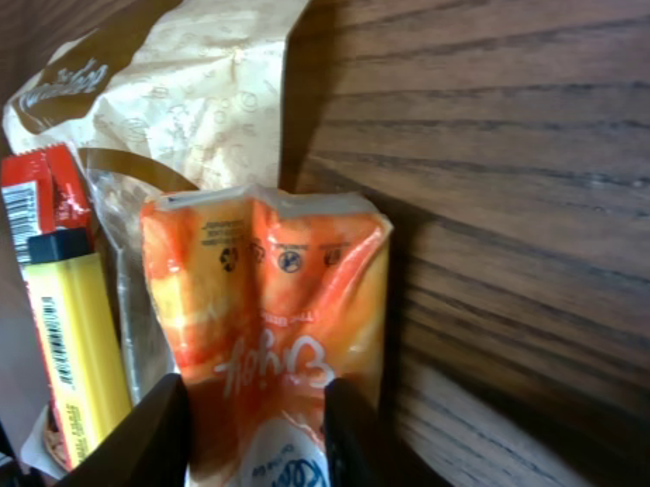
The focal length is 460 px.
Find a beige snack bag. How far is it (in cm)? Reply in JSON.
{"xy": [155, 93], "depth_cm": 10.6}
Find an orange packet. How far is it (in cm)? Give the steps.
Position in the image: (268, 259)
Edge pixels: (166, 335), (383, 335)
Size in the image = 383 - 166 = 217 px
True size ≈ 4.3 cm
Distance = focal length × true size / size in the image = 460 × 4.3 / 217 = 9.1 cm
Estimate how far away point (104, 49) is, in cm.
13.1
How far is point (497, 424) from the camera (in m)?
0.091
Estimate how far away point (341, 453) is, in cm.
7.6
